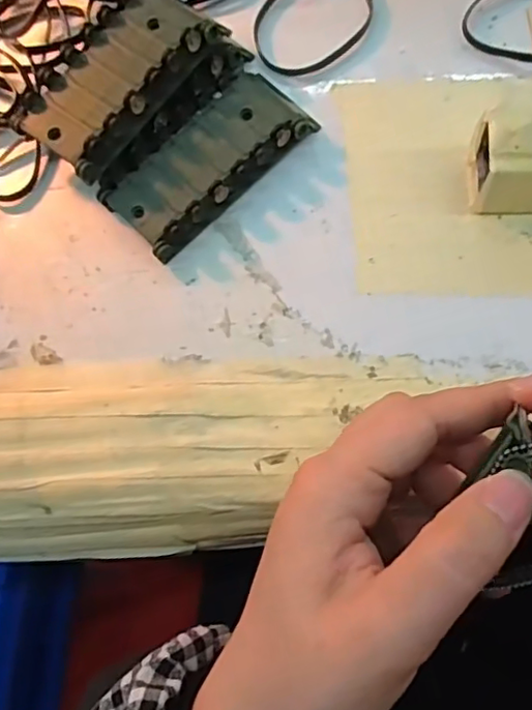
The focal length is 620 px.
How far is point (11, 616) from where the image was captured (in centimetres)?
40.5

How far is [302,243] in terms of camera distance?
0.917 ft

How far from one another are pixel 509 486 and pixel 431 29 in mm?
244

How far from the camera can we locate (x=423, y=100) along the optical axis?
0.975ft

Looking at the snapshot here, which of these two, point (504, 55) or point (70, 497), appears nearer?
point (70, 497)

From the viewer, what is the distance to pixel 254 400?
0.843 ft

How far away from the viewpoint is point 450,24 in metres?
0.306

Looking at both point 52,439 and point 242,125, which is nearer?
point 52,439

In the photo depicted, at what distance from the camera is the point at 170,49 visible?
27.9 cm

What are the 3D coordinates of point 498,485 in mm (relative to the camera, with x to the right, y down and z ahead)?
(61, 35, 157)

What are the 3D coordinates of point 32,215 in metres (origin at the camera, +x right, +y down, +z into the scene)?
(-0.106, -0.063, 0.299)

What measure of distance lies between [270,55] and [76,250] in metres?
0.133

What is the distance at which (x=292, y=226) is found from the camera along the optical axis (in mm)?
283

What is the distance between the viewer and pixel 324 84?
30.5 cm

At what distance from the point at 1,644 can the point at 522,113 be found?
418mm

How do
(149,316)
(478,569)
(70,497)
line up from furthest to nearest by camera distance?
1. (149,316)
2. (70,497)
3. (478,569)

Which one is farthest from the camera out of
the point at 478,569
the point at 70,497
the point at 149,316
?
the point at 149,316

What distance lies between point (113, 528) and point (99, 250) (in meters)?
0.123

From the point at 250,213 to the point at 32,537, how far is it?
6.57 inches

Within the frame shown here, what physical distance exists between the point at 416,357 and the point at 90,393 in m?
0.137

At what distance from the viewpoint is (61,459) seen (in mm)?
253

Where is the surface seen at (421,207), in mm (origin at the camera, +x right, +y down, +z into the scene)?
(70, -66, 279)

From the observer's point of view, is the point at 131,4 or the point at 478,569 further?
the point at 131,4
